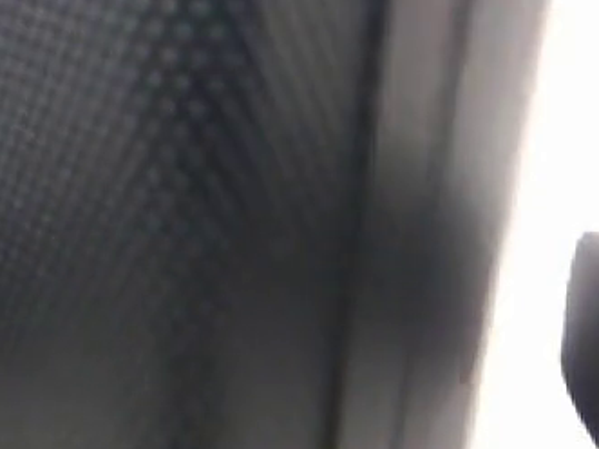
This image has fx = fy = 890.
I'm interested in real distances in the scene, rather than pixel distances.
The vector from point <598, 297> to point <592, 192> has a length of 13.1 cm.
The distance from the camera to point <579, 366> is 12.5 cm.
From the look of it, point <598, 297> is 11.8 cm from the camera.
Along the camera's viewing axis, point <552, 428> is 21.4 cm out.
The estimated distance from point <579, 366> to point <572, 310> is 0.7 cm.
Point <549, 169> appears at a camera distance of 24.9 cm.
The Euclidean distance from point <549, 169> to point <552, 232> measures 2.0 cm.
